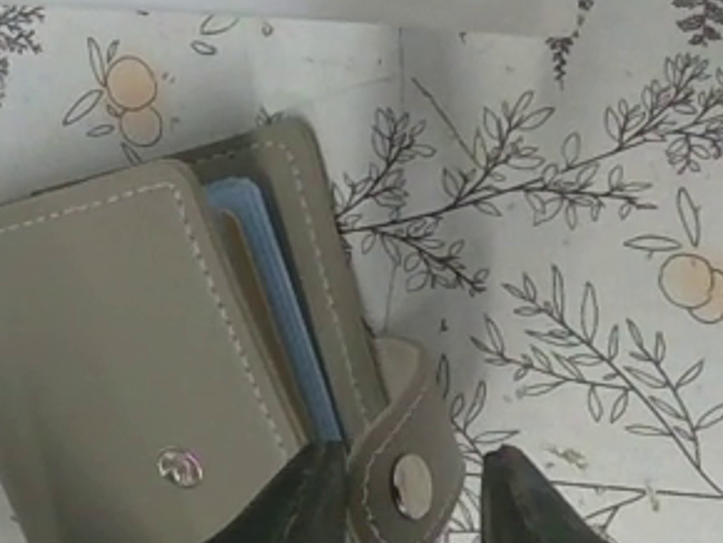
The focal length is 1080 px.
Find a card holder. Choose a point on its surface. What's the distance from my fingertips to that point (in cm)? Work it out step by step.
Where the fingertips would meet: at (410, 471), depth ≈ 14.9 cm
Card holder: at (160, 349), depth ≈ 18.4 cm
Ahead = object depth − fingertip depth = 18.4 − 14.9 = 3.5 cm
Right of the fingertips ≈ -4.3 cm
Down from the fingertips ≈ -1.6 cm
Distance = √(ahead² + right² + down²) = √(3.5² + (-4.3)² + (-1.6)²) = 5.8 cm
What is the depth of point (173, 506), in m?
0.197
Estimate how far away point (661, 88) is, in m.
0.172
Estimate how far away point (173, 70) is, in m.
0.194
